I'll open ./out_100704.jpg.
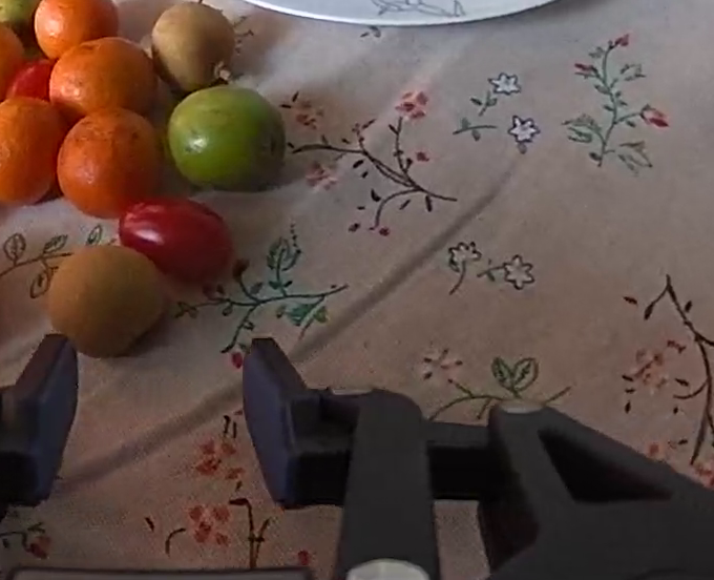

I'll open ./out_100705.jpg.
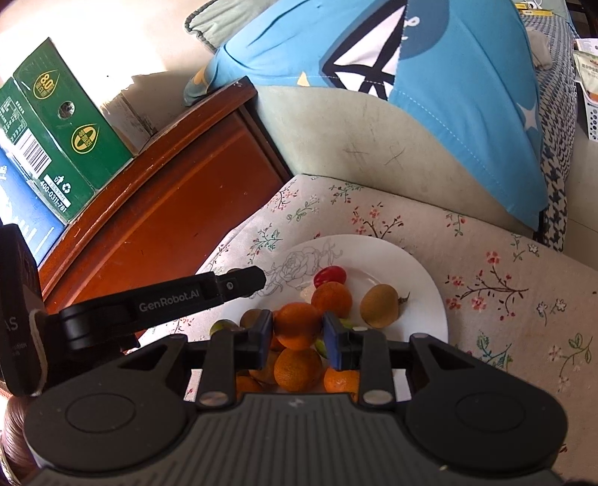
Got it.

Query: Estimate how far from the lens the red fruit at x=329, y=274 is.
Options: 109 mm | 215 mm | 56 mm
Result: 215 mm
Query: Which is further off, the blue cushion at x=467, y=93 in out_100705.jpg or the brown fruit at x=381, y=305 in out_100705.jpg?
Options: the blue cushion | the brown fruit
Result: the brown fruit
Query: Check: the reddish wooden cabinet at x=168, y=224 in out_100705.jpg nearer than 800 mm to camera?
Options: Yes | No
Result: Yes
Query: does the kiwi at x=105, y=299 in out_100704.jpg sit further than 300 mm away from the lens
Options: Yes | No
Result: No
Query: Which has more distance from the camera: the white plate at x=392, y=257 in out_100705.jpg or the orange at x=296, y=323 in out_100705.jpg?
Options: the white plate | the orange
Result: the white plate
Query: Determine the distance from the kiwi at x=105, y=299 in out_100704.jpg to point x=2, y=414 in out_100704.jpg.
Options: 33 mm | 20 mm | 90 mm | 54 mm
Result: 90 mm
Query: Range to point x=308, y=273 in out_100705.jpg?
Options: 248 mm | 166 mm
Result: 248 mm
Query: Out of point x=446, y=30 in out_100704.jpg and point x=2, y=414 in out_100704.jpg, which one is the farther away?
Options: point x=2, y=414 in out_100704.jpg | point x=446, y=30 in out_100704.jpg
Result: point x=446, y=30 in out_100704.jpg
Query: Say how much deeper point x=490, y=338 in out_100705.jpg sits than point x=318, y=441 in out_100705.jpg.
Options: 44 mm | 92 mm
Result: 92 mm
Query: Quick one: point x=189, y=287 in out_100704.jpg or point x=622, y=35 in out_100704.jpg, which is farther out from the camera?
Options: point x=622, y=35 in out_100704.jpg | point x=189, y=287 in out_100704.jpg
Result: point x=622, y=35 in out_100704.jpg
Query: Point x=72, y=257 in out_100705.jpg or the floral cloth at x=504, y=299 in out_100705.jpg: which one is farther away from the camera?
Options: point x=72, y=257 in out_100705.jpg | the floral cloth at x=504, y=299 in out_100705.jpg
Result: point x=72, y=257 in out_100705.jpg
